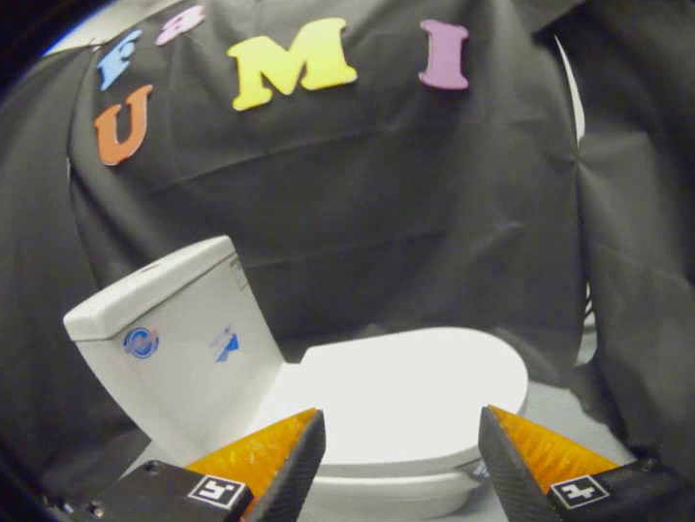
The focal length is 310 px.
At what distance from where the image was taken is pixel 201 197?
3.191ft

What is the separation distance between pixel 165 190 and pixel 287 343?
82.1 centimetres

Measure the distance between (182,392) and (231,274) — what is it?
0.28m

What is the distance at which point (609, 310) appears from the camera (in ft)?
1.97

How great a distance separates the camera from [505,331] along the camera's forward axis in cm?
102.8

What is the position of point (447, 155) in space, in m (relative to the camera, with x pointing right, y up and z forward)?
(0.295, 0.387, 0.895)

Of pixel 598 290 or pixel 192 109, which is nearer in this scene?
pixel 598 290

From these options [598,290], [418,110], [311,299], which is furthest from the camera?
[311,299]

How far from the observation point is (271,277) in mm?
1085

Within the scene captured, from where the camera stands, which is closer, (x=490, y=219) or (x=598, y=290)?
(x=598, y=290)

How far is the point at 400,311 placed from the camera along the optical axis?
3.694 ft

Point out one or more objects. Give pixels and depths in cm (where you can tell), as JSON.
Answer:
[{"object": "bowl", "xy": [390, 500]}, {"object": "white tank", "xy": [176, 344], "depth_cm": 38.7}]

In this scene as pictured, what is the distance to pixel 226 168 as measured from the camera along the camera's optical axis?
935mm

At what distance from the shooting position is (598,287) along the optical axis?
65.0 cm

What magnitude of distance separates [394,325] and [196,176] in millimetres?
957

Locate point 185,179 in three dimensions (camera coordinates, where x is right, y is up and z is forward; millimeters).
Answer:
(-578, 335, 950)

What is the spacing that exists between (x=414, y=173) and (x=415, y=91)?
312 millimetres

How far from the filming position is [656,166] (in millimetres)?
375
